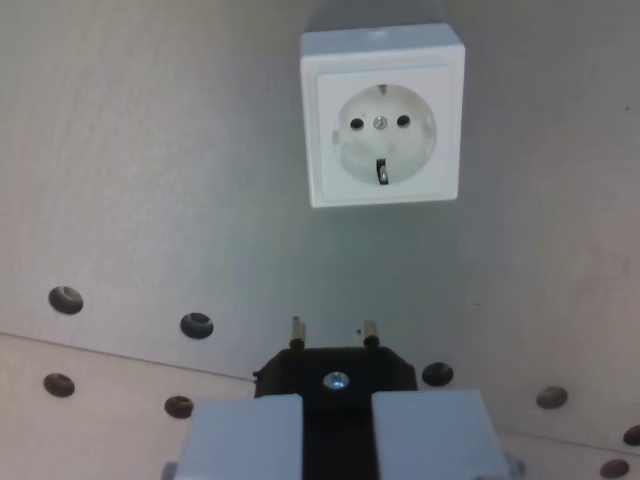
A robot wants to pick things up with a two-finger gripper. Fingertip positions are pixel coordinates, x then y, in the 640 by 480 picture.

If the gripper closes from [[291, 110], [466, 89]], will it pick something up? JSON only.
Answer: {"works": true}

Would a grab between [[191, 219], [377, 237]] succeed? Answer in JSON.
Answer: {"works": false, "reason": "misses"}

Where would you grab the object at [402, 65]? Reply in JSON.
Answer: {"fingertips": [[280, 117], [474, 106]]}

